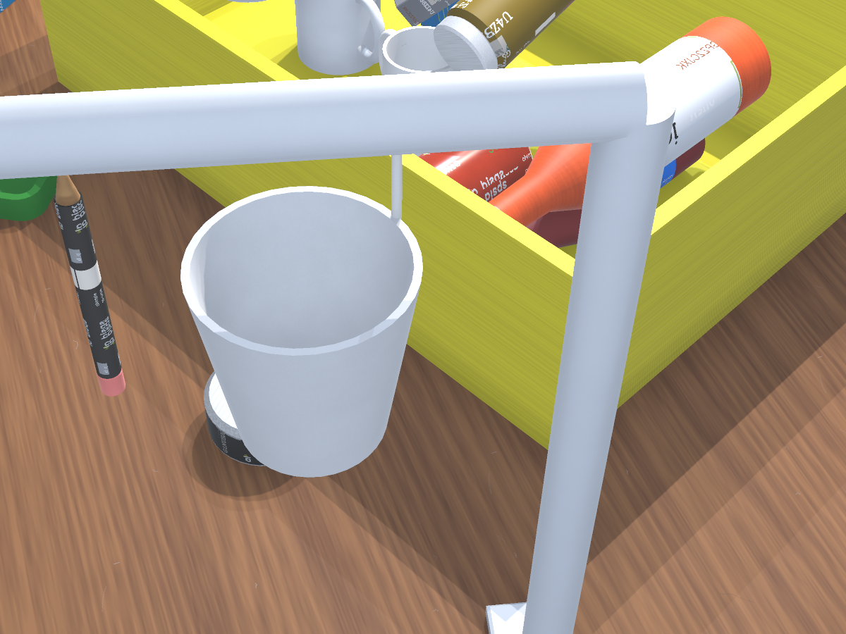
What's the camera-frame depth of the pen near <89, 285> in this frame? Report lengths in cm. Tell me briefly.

Approximately 45.8 cm.

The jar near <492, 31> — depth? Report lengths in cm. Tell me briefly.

About 100.4 cm.

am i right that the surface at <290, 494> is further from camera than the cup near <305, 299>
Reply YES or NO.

YES

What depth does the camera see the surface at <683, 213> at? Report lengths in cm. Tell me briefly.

About 83.1 cm.

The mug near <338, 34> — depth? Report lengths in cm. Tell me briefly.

116.5 cm or so.

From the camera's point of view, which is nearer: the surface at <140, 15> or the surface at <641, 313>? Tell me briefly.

The surface at <641, 313>, by the look of it.

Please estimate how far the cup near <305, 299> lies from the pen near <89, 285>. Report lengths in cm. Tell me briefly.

Close to 8.1 cm.

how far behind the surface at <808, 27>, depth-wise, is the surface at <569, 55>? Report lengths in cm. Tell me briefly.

The surface at <569, 55> is farther by 18.1 cm.

